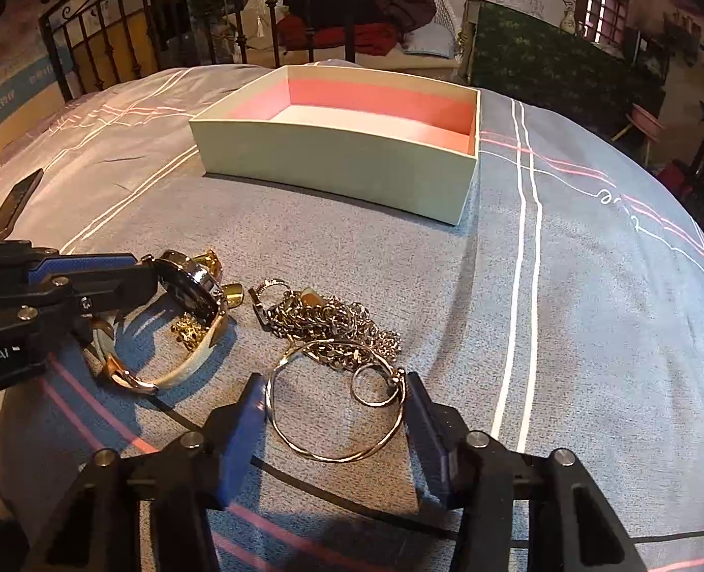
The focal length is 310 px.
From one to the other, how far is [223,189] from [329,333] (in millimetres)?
141

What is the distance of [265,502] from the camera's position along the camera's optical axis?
0.288 ft

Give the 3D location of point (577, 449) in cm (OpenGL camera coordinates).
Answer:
(10.3, -7.1, -9.9)

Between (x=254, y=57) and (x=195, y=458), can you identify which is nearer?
(x=195, y=458)

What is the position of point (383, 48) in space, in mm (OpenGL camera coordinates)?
(161, 1089, -1124)

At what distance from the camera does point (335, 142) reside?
0.554 ft

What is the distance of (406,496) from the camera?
0.093 metres

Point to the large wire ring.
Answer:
[333, 452]

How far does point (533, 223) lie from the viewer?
191 millimetres

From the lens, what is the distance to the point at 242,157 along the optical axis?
200 millimetres

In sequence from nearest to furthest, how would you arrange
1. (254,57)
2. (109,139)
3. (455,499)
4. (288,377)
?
(455,499)
(288,377)
(109,139)
(254,57)

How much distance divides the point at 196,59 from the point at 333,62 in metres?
1.319

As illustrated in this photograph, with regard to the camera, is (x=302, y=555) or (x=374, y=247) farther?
(x=374, y=247)

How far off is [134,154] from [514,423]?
1.343 feet

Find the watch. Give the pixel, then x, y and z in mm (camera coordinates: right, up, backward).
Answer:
(191,287), at (-67, 0, -120)

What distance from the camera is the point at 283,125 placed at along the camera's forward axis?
0.558 feet

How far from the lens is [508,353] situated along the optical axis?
13.3cm

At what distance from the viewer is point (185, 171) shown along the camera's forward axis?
229 millimetres

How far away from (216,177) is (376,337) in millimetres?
178
